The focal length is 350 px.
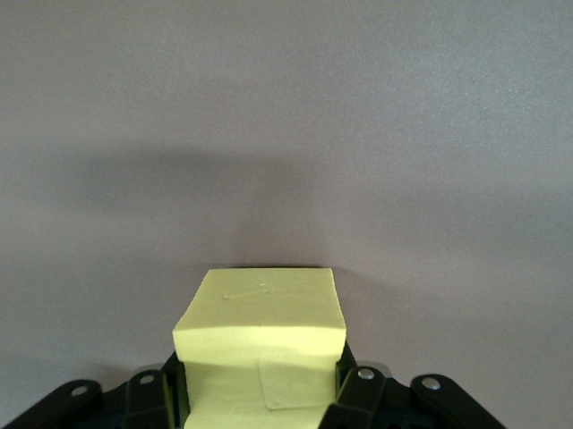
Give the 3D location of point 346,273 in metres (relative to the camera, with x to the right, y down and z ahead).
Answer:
(0.031, 0.031, 0.186)

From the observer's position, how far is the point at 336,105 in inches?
6.57

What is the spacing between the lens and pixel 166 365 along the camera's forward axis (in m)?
0.123

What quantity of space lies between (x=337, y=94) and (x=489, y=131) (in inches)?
2.93

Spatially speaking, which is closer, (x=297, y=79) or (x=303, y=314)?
(x=303, y=314)

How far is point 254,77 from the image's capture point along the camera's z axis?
167 millimetres

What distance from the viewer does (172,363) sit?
12.5cm

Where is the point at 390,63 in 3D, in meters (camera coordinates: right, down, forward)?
(0.048, -0.071, 0.161)

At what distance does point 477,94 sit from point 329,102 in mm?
69

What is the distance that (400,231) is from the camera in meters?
0.178

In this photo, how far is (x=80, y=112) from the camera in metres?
0.178

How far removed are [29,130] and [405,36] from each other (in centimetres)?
19.6

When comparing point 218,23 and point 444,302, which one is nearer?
point 218,23

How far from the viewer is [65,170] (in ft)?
0.608

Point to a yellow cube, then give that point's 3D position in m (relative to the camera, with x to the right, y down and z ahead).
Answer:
(259, 344), at (-0.010, 0.045, 0.121)

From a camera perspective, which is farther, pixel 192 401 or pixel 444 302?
pixel 444 302

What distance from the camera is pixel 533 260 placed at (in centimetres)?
17.6

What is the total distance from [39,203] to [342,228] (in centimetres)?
16.7
